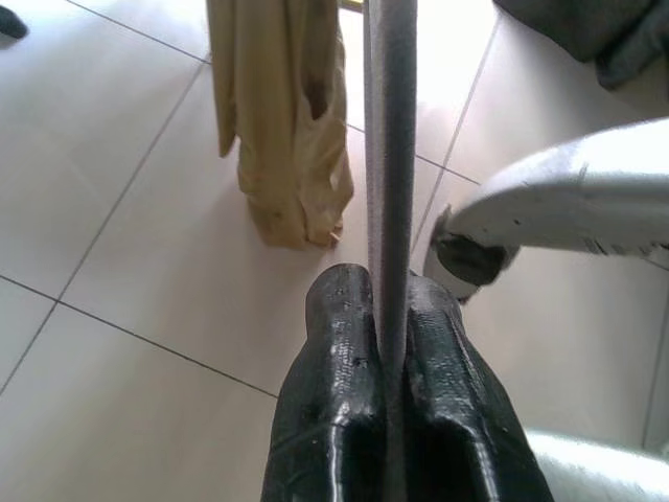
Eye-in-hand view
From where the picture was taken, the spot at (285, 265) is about 841mm away.
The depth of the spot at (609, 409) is 842mm.
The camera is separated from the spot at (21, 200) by 801mm.
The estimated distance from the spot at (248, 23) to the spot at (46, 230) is 701mm.
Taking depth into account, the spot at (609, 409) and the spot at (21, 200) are 1237mm apart.
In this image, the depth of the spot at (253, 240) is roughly 842mm.
